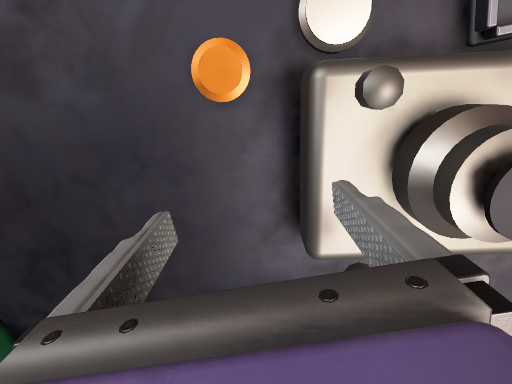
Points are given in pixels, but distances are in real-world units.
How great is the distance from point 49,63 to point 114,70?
8.4cm

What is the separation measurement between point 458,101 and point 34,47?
51.4cm

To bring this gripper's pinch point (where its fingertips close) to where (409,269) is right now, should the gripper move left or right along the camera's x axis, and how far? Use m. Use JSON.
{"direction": "right", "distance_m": 0.042}

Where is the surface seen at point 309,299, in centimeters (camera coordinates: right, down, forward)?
(1.3, 2.6, 6.5)

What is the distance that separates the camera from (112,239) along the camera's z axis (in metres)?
0.434

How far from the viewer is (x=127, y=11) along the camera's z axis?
33.5 cm

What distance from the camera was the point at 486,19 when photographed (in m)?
0.305

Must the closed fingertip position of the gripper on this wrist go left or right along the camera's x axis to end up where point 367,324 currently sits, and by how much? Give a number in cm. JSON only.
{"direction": "right", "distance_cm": 2.6}

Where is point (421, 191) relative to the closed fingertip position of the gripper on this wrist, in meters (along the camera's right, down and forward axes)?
(0.173, -0.015, 0.092)

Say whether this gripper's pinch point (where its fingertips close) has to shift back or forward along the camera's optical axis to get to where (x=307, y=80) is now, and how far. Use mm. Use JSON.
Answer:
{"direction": "forward", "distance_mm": 115}

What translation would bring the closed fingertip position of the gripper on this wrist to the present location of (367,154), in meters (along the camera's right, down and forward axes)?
(0.130, -0.057, 0.124)

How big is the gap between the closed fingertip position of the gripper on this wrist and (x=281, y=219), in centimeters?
24.2

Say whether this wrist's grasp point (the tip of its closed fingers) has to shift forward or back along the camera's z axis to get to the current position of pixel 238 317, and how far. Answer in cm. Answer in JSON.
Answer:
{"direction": "back", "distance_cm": 12.1}

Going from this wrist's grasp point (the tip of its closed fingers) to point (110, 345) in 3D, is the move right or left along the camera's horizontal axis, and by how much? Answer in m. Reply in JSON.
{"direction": "left", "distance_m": 0.031}

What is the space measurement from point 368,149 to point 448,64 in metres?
0.114

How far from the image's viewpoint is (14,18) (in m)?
0.337

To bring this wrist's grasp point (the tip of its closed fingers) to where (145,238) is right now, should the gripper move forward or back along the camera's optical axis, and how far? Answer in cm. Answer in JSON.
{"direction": "back", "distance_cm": 3.8}

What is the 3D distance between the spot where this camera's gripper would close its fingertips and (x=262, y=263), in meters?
0.282

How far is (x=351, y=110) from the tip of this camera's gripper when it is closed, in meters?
0.184

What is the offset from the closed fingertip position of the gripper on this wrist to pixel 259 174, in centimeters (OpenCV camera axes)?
(0.8, -4.0, 21.4)
